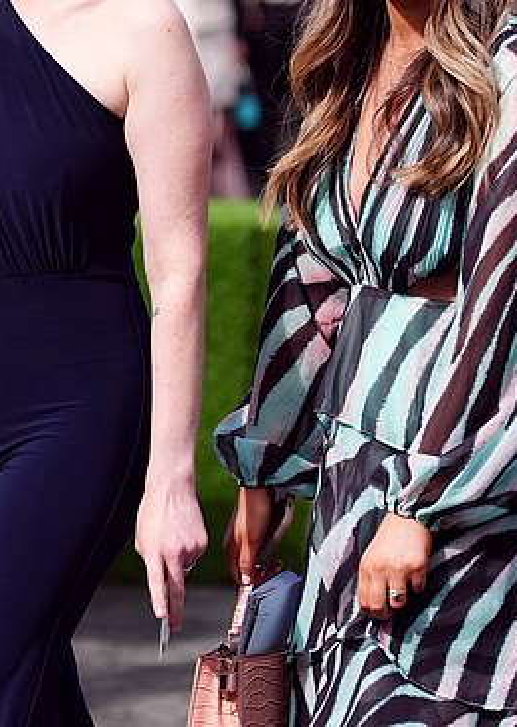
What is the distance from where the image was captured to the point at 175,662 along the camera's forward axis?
8.00 metres

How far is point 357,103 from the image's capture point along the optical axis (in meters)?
4.28

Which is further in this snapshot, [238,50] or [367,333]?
[238,50]

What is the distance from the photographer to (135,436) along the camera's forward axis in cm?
431

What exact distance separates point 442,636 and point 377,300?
1.45 feet

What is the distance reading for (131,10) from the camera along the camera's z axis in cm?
426

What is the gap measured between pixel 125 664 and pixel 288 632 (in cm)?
364

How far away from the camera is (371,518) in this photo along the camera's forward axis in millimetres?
4195

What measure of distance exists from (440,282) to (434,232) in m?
0.08

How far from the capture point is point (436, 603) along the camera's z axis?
4156 mm

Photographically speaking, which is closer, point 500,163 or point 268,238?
point 500,163

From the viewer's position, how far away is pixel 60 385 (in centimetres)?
427

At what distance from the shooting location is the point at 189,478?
4.22 metres

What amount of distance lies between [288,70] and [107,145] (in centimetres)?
30

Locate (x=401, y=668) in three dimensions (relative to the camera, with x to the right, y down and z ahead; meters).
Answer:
(0.18, 0.39, 4.15)

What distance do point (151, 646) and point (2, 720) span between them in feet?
13.2

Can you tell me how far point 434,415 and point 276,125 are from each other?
2.33ft

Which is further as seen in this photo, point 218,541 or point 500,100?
point 218,541

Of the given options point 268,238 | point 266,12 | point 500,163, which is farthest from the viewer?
point 266,12

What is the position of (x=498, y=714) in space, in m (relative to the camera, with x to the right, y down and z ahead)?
(0.30, 0.44, 4.16)

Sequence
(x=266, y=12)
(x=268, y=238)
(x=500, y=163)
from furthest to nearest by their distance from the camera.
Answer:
(x=266, y=12) > (x=268, y=238) > (x=500, y=163)

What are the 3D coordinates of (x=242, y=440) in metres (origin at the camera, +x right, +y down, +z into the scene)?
(-0.02, 0.10, 4.32)

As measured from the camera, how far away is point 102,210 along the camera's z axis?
4.29 m
